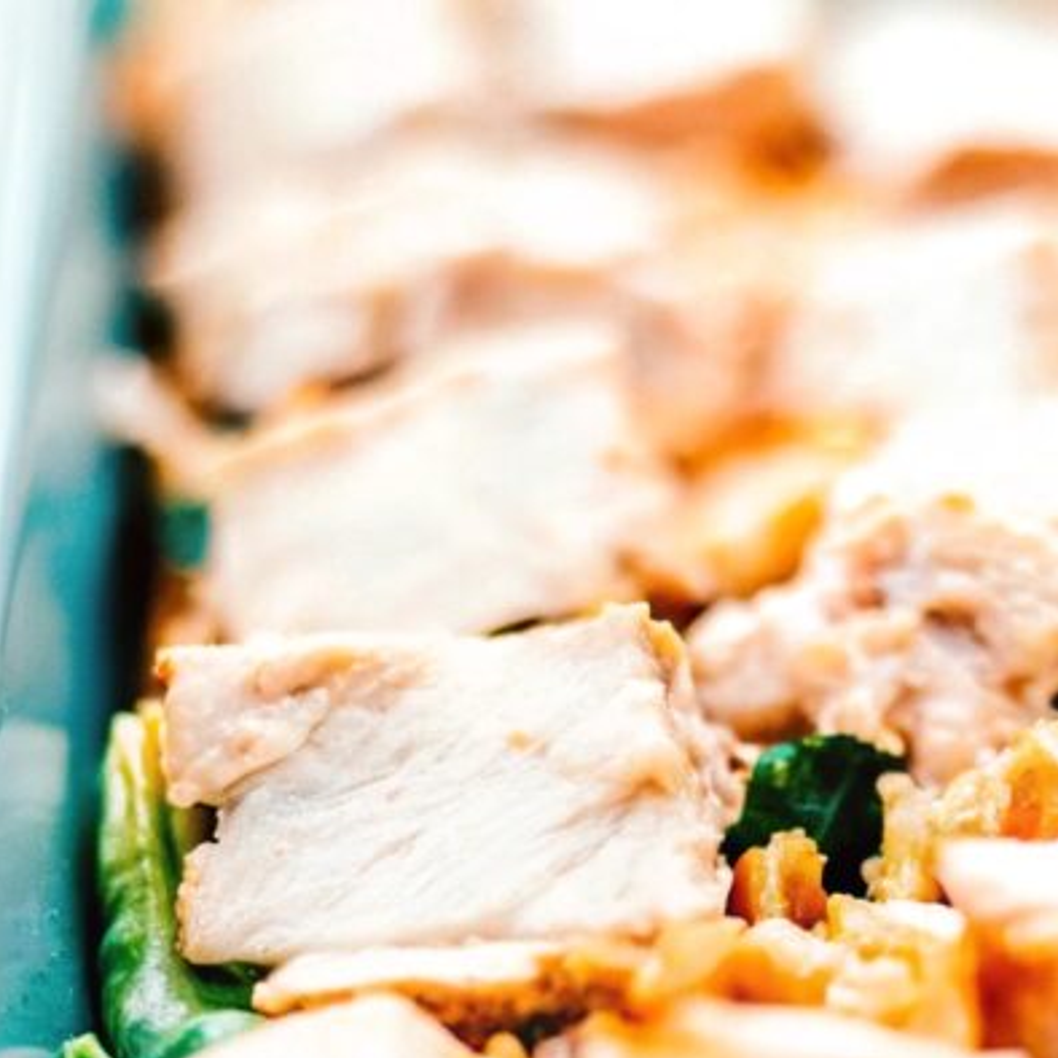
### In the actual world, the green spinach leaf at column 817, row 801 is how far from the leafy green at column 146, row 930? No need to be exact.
4 centimeters.

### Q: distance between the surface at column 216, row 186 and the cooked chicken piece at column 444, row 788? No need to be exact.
9 centimeters.

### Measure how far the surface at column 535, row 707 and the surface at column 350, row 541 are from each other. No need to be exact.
3 centimeters.

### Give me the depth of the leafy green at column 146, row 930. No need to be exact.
22 centimeters.

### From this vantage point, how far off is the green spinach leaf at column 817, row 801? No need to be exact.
22 centimeters.

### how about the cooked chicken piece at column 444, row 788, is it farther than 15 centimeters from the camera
Yes.

